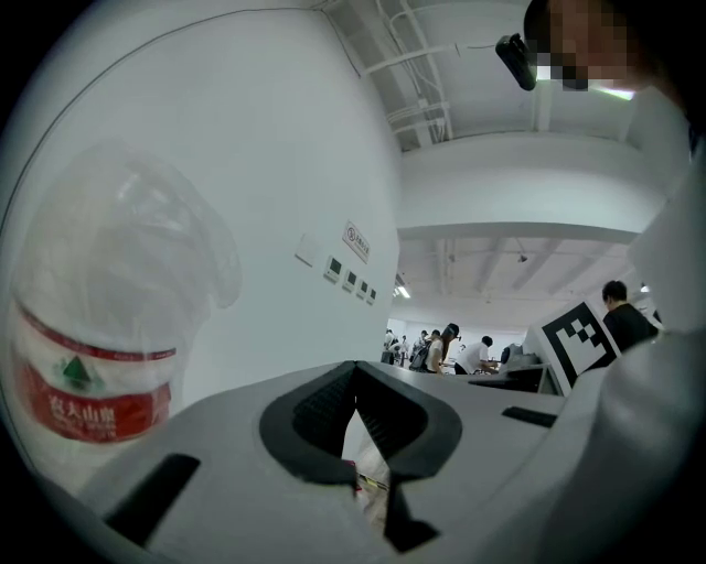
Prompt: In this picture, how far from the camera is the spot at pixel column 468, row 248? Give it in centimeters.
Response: 297.9

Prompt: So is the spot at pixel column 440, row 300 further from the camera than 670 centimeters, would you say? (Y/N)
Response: N.

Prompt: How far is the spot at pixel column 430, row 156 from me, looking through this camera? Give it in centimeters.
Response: 151.0

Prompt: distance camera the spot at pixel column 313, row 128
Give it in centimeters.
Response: 50.5

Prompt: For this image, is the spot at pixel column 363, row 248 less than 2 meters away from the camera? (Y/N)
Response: Y.

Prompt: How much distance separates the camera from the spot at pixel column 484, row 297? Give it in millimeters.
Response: 4109

